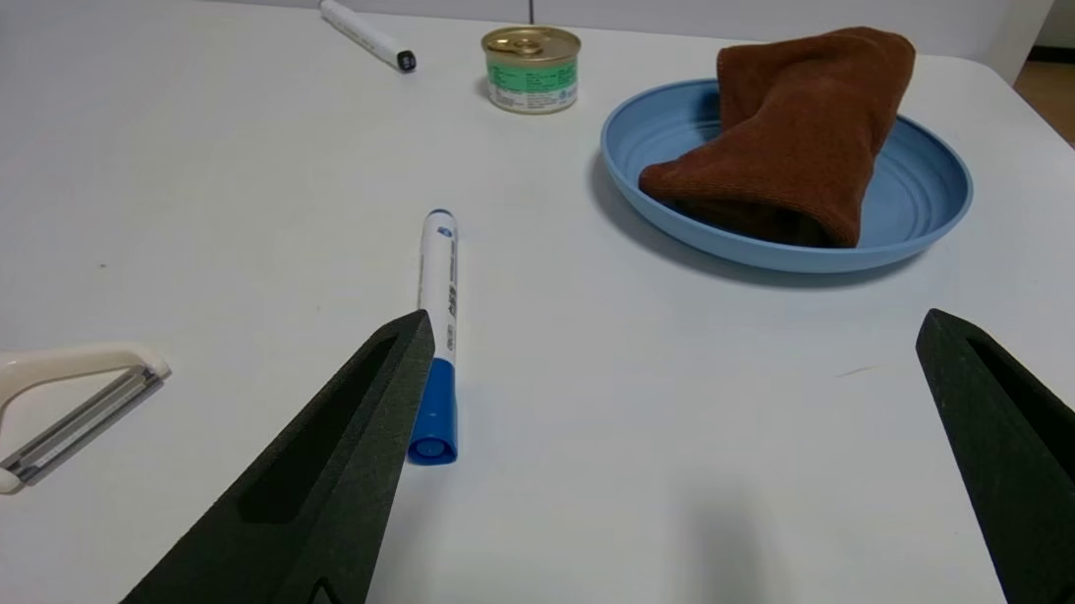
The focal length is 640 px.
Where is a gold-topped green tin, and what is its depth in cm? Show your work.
Pixel: (530, 68)
Edge pixels: (486, 68), (577, 68)
Size in pixels = 577 - 486 = 91 px
Actual size ≈ 6.0 cm
Distance = focal length · actual size / size in pixels = 640 · 6.0 / 91 = 42.2 cm
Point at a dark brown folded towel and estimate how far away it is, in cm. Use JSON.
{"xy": [790, 134], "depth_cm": 32.0}
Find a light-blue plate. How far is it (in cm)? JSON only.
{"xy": [928, 186], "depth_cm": 36.3}
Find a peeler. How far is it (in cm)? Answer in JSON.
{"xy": [63, 402], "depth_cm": 23.3}
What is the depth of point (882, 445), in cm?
24.2
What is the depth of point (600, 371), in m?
0.262
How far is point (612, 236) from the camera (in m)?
0.333
